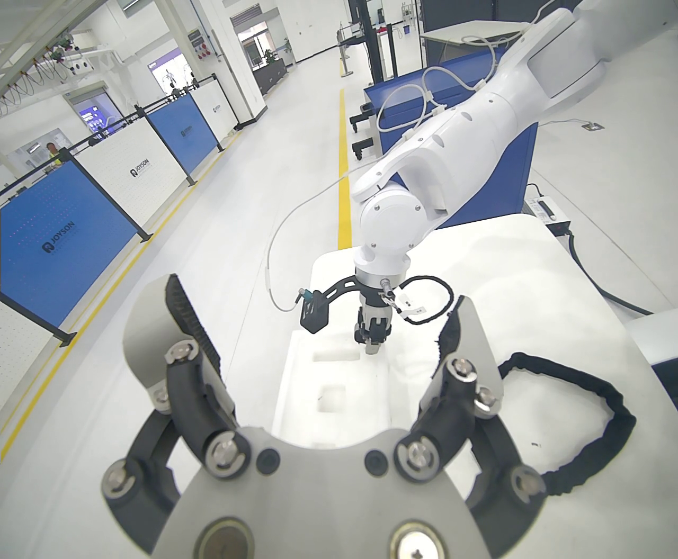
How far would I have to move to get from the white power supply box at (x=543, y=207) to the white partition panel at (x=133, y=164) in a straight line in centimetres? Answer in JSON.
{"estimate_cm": 410.7}

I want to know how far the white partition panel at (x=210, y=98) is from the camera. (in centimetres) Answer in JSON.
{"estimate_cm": 452.0}

